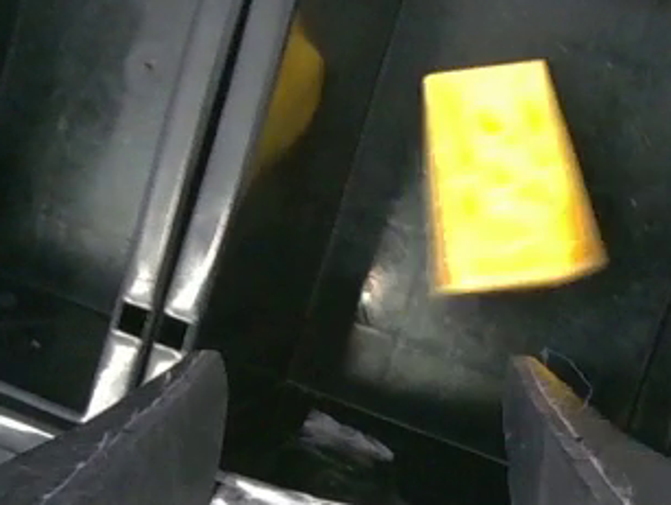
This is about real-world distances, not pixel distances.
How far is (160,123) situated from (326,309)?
0.08 metres

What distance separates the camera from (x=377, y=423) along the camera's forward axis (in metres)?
0.25

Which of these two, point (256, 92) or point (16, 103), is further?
point (16, 103)

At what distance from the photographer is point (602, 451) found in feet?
0.32

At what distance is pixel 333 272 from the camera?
0.841ft

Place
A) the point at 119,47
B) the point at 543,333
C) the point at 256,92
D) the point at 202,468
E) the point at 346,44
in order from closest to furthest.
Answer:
the point at 202,468 < the point at 256,92 < the point at 346,44 < the point at 543,333 < the point at 119,47

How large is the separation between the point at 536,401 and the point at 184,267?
94mm

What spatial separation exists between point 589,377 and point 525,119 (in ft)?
0.25

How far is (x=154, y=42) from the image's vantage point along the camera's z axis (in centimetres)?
27.0

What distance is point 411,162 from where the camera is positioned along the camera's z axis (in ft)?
0.82

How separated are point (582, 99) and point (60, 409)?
15.7 centimetres

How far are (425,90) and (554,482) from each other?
142mm

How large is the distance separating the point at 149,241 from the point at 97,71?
0.11m

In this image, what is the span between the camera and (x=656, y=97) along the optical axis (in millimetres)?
230

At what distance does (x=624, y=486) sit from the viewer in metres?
0.09

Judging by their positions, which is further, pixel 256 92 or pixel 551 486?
pixel 256 92

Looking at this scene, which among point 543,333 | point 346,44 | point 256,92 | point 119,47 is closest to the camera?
point 256,92

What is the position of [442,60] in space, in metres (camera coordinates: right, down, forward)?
(0.031, -0.055, 0.245)

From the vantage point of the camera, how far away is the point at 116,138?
0.903 feet

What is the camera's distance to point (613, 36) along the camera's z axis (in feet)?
0.76

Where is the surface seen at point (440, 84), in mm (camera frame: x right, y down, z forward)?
(27, -43, 222)

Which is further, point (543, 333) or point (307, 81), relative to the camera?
point (543, 333)

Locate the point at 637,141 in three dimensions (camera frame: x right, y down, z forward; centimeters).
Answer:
(8.3, -3.1, 23.2)
